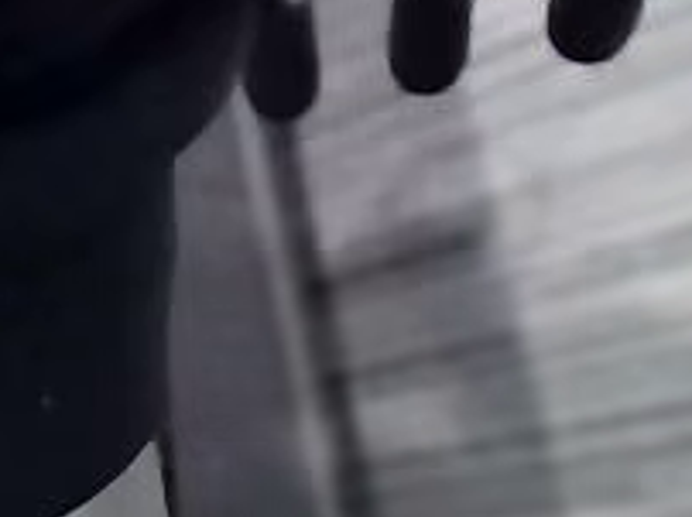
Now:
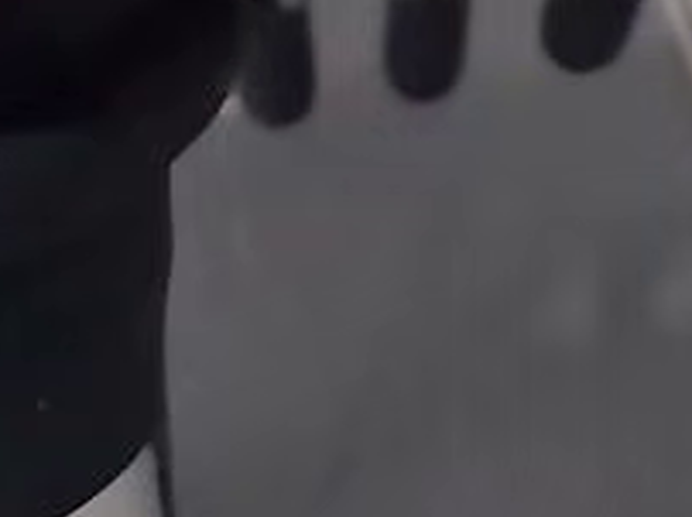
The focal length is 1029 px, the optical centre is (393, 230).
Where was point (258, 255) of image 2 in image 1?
out of view
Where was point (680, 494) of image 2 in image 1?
out of view
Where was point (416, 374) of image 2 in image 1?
out of view
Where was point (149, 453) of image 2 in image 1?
on the gripper
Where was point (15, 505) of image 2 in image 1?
on the gripper
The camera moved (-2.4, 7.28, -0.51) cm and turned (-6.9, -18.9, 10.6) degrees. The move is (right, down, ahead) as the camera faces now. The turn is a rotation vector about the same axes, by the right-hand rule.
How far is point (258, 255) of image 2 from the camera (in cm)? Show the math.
Same point in image 1: out of view, so can't triangulate
Depth by eye: about 31.8 cm
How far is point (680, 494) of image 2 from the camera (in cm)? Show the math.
Same point in image 1: out of view, so can't triangulate
Depth by eye: about 38.3 cm
